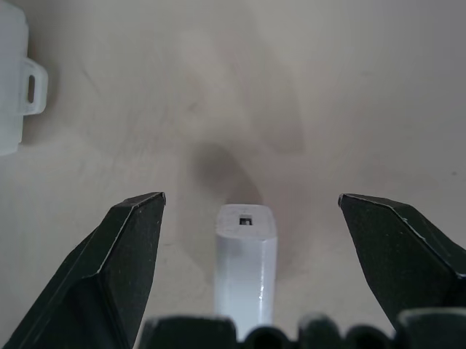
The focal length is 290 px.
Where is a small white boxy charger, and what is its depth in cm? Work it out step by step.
Location: (246, 230)
Edges: (215, 271), (274, 273)
Size in pixels = sqrt((274 - 215)^2 + (273 - 271)^2) = 59 px
Actual size: about 2.1 cm
Depth = focal length * actual size / size in pixels = 290 * 2.1 / 59 = 10.3 cm
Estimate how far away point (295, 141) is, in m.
0.122
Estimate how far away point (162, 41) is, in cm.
12.0
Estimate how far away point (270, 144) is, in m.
0.123
